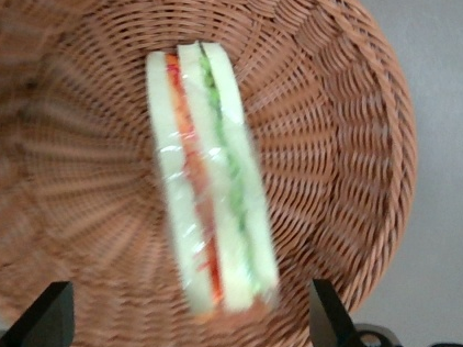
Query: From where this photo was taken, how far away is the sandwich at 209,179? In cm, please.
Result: Looks like 21.1 centimeters.
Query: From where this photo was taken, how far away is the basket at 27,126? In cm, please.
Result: Looks like 28.3 centimeters.
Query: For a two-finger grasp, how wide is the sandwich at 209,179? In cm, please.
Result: 5.0 centimeters
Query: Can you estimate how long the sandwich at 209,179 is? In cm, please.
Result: around 14.5 centimeters
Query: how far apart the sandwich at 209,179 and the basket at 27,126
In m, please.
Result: That's roughly 0.149 meters.
